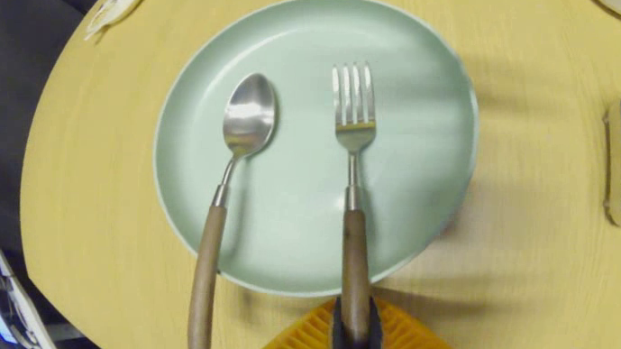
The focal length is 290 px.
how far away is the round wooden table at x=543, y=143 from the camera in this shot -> 5 inches
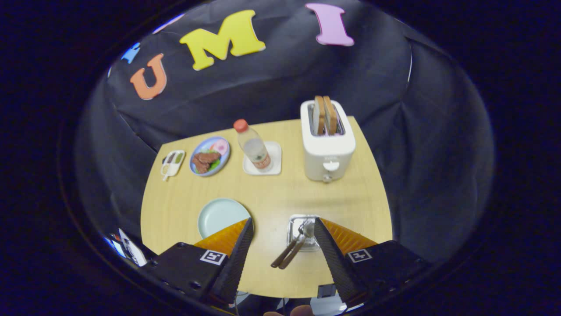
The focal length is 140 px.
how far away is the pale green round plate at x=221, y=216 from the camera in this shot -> 15 inches
